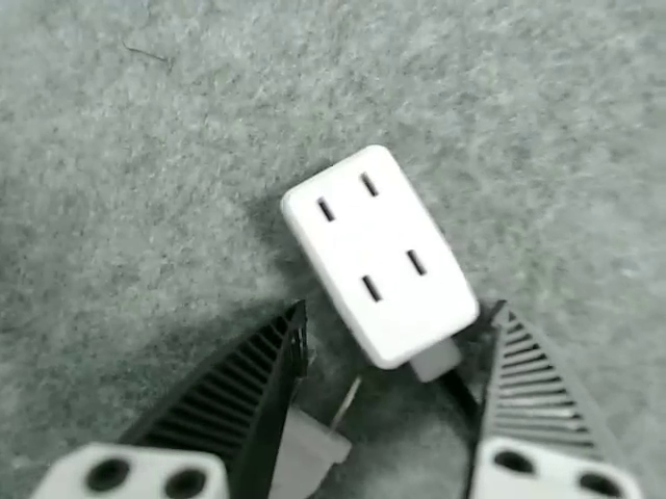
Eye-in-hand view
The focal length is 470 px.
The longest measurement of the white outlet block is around 58 mm.
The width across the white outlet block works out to 30 mm.
